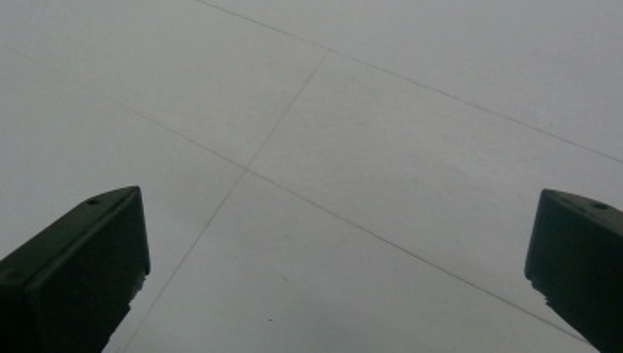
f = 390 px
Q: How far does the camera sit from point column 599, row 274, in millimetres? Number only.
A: 79
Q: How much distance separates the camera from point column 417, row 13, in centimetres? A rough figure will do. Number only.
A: 25
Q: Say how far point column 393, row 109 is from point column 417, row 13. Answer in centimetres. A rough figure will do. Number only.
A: 8
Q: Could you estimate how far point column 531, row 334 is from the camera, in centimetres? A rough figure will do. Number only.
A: 17
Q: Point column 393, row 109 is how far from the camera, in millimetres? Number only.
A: 217
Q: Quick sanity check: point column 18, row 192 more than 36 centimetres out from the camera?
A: nope
